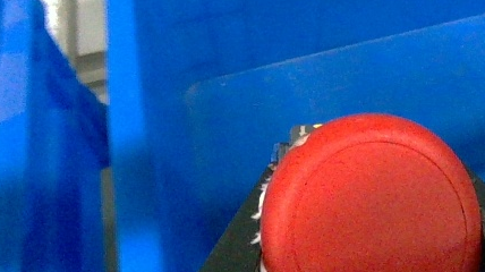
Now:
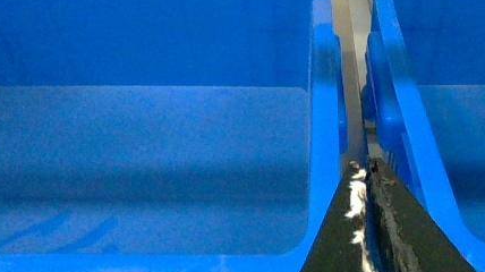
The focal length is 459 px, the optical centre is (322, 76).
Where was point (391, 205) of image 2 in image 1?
on the gripper
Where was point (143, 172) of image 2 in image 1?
out of view
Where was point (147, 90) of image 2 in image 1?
out of view
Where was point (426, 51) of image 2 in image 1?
[236, 35]
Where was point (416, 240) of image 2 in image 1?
on the gripper
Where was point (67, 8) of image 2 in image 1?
out of view
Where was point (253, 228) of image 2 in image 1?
out of view
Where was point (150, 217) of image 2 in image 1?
out of view
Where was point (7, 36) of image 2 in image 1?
out of view
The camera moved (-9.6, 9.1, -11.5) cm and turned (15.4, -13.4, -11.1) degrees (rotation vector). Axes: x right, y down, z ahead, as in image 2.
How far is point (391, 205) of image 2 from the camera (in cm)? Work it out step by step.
Same point in image 1: it moves with the camera, so can't triangulate
Depth ≈ 8.5 cm
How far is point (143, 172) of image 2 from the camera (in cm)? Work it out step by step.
Same point in image 1: out of view, so can't triangulate
Depth ≈ 43.3 cm
